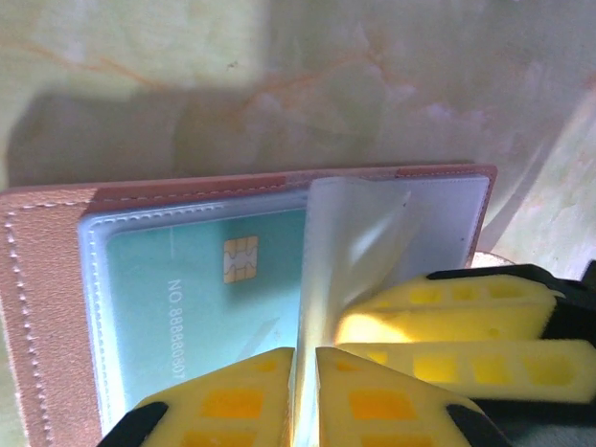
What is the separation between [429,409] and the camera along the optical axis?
6.2 centimetres

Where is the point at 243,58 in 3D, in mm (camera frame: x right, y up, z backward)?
(-12, 36, -82)

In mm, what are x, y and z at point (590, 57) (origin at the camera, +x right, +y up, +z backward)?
(138, 78, -175)

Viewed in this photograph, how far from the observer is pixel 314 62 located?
0.093 m

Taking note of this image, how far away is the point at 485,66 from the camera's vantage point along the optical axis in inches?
5.19

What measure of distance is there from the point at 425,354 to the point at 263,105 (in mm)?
73

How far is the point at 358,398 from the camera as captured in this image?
2.64 inches

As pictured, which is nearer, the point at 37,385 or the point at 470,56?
the point at 37,385

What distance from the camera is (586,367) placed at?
0.079 metres

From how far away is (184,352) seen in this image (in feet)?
0.309

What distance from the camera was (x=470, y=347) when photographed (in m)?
0.091

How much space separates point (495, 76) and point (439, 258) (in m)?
0.073

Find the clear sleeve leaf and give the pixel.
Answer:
[363, 234]

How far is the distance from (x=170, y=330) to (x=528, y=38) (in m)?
0.161

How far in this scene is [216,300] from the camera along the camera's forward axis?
3.72 inches

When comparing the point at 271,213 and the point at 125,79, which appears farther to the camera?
the point at 271,213

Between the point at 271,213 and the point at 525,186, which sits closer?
the point at 271,213

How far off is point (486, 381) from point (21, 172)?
10.1 centimetres

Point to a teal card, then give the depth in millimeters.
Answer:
[195, 282], 89 millimeters
